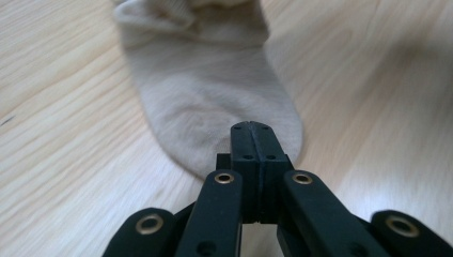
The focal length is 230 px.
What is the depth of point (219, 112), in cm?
11.1
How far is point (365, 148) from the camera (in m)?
0.12
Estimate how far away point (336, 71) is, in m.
0.14
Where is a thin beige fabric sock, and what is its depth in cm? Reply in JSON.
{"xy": [209, 88], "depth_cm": 12.3}
